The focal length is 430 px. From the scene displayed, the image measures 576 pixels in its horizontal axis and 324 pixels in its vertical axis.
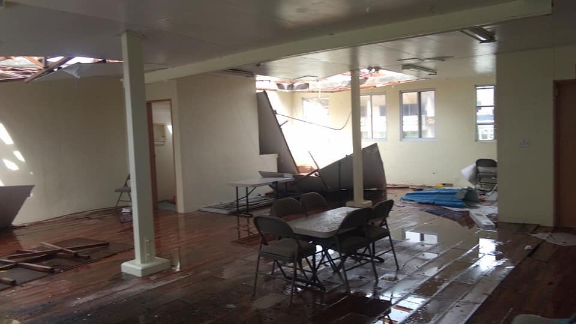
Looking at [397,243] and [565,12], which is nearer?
[565,12]

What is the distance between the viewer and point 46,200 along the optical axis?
8461 millimetres

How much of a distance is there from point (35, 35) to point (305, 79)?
616 centimetres

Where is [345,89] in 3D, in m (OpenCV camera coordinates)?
(1.66, -2.10, 12.59)

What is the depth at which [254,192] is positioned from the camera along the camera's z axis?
10242 millimetres

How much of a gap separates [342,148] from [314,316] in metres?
9.41

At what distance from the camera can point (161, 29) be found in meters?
4.84

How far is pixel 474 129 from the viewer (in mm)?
10742

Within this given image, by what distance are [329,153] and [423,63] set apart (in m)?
5.29

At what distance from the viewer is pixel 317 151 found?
13.3 metres

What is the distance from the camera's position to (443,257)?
522 centimetres

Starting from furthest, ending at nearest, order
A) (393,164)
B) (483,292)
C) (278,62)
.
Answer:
(393,164), (278,62), (483,292)

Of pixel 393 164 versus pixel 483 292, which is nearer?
pixel 483 292

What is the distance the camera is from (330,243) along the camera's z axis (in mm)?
4320

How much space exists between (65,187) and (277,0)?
22.4ft

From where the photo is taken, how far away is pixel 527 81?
6727mm

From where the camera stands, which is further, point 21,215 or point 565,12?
point 21,215

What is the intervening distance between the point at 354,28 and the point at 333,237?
8.45 feet

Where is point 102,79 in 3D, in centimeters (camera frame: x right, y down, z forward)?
(-396, -176, 927)

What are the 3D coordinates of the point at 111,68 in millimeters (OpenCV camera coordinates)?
(-3089, -1642, 7594)

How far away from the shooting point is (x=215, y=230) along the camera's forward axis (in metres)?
7.08

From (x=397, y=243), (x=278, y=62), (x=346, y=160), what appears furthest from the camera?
(x=346, y=160)

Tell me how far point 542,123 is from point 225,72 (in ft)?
18.4
